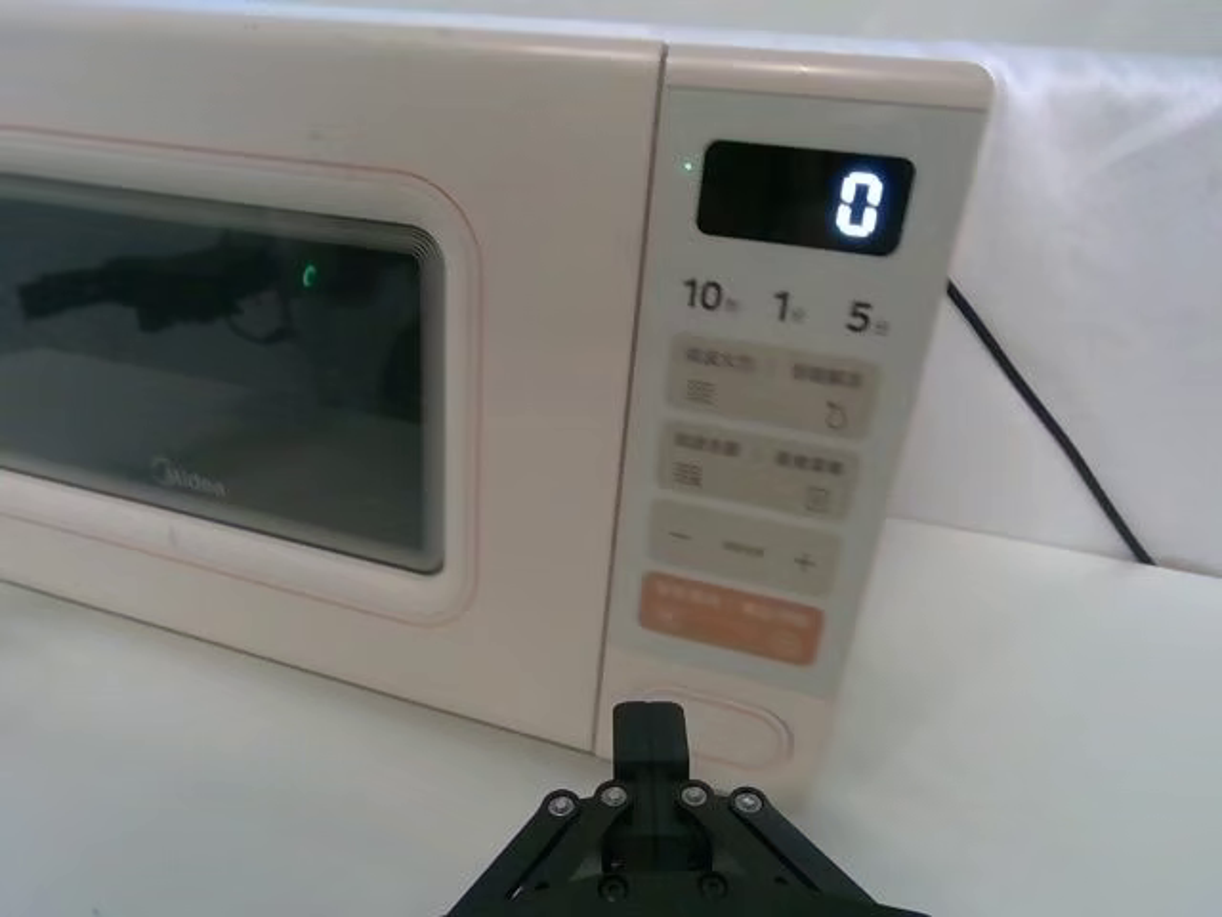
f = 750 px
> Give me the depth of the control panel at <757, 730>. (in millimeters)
278 mm
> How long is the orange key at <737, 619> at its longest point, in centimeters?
6.2 cm
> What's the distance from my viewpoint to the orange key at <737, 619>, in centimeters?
26.1 cm
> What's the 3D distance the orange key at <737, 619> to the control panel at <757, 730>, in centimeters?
4.9 cm
